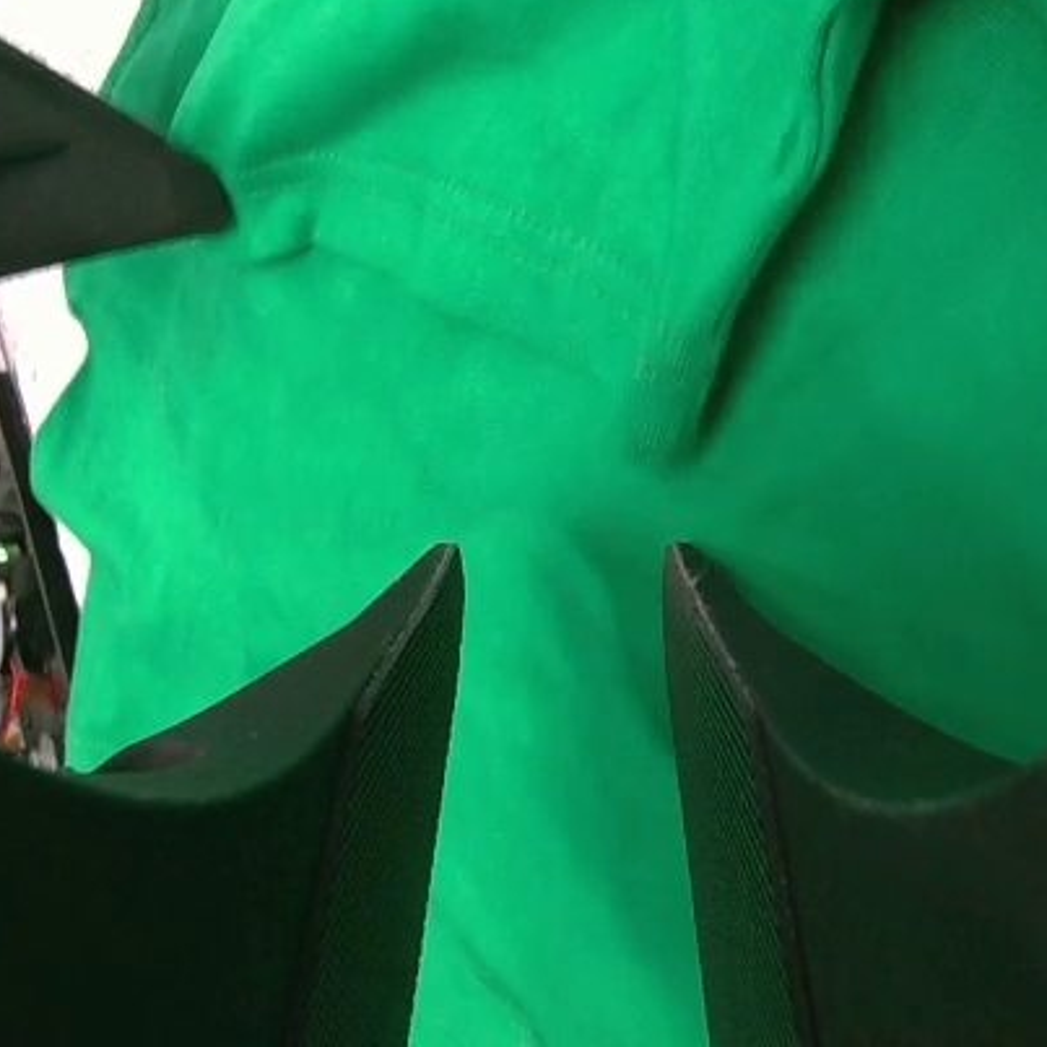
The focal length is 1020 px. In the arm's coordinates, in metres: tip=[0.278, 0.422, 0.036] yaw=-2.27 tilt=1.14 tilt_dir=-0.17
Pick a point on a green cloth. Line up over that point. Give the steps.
Green cloth: at (866, 201)
Going straight down, the gripper lands at: (623, 560)
Error right in the picture: about 0.044 m
Error up in the picture: about 0.047 m
Picture right, in the arm's axes = (cos(yaw), sin(yaw)) = (cos(-2.27), sin(-2.27)) = (-0.644, -0.765)
Picture up, in the arm's axes = (-sin(yaw), cos(yaw)) = (0.765, -0.644)
Move = error right * picture right + error up * picture up = 0.044 * (-0.644, -0.765) + 0.047 * (0.765, -0.644) = (0.008, -0.064) m
Target = tip + move = (0.278, 0.422) + (0.008, -0.064) = (0.286, 0.358) m
Distance to move = sqrt(0.008^2 + (-0.064)^2) = 0.064 m
Lined up before moving (within 0.02 m)? 0.064 >= 0.02, so no
